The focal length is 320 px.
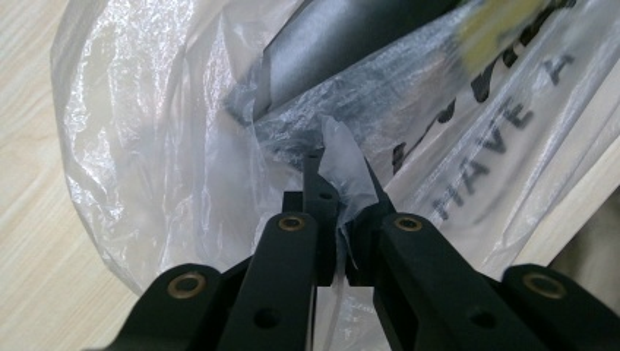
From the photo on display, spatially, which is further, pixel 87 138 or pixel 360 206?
pixel 87 138

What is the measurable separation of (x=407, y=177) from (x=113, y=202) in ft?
0.515

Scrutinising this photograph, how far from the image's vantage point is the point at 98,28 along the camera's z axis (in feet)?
0.581

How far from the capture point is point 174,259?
0.551 ft

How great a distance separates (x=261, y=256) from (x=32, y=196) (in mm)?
181

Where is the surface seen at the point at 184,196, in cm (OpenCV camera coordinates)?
(-6.8, 1.1, 17.2)

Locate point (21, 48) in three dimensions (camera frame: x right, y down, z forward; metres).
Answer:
(-0.166, -0.073, 0.181)

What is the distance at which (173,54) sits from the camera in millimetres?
178

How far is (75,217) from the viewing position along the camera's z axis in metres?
0.172

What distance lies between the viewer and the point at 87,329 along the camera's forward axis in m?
0.167

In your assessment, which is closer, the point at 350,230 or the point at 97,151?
the point at 350,230

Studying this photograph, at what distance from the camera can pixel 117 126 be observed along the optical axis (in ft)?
0.575

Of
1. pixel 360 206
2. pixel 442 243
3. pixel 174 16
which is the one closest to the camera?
pixel 442 243

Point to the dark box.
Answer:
(342, 44)

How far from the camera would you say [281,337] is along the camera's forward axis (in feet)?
0.153

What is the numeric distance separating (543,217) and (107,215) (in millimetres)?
224

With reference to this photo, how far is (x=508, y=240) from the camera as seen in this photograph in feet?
0.508
